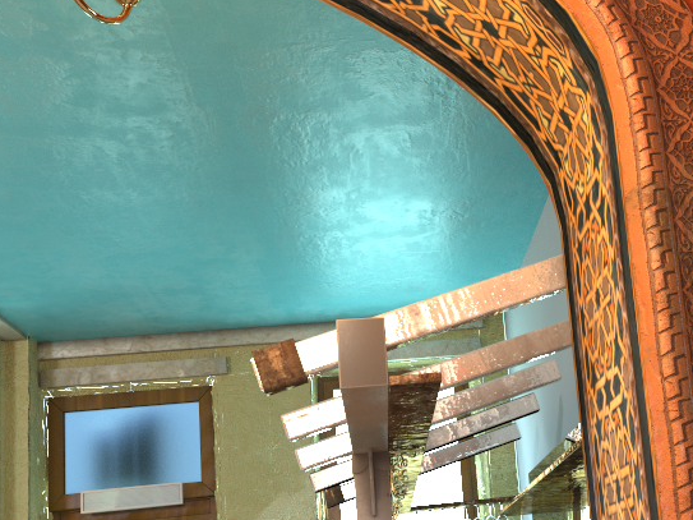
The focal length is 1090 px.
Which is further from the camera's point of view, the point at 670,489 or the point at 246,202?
the point at 246,202

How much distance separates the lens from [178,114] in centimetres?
666

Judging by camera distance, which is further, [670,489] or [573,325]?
[573,325]

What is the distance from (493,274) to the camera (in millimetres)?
9927

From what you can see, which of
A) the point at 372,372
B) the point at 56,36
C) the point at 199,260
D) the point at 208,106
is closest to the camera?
the point at 372,372

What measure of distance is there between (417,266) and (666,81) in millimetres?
6257

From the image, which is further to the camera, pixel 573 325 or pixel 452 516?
pixel 452 516

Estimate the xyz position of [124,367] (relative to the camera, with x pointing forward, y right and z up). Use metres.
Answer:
(11.10, -2.07, -1.05)

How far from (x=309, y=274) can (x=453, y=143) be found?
9.17ft

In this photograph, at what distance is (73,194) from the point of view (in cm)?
774

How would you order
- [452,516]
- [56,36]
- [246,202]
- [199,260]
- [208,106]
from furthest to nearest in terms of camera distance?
[452,516] > [199,260] > [246,202] > [208,106] > [56,36]

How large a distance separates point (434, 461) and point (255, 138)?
133 inches

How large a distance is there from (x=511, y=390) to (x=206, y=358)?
4937 mm

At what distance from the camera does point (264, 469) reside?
10.8 meters

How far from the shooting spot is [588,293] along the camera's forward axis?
12.8 ft

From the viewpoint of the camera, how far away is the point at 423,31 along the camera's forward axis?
4.51 metres

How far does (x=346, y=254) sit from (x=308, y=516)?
9.61 ft

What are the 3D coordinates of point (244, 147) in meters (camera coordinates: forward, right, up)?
(7.12, -0.61, 0.68)

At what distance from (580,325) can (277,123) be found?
10.4 feet

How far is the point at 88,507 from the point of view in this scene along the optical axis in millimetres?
10821

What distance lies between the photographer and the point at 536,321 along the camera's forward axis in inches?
354

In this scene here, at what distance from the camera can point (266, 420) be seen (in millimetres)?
10948

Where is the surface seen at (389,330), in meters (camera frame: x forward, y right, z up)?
(4.44, 0.18, -0.28)
